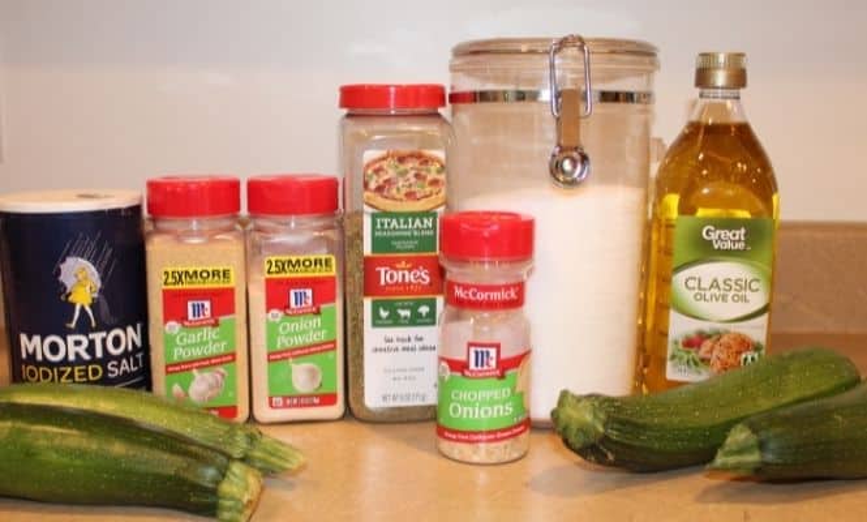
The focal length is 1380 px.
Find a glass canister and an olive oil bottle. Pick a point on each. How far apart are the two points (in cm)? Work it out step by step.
Glass canister: pixel (570, 189), depth ≈ 88.9 cm
Olive oil bottle: pixel (709, 240), depth ≈ 91.5 cm
Offset in the image plane ≈ 10.1 cm
Depth offset = 91.5 - 88.9 = 2.6 cm
Straight-line distance = √(offset in the image plane² + depth offset²) = √(10.1² + 2.6²) = 10.4 cm
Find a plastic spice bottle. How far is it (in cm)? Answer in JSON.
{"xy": [393, 244], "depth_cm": 90.8}
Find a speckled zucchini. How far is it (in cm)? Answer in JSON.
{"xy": [695, 411], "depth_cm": 83.6}
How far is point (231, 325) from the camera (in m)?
0.907
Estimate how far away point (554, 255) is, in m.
0.895
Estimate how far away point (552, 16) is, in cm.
106.7
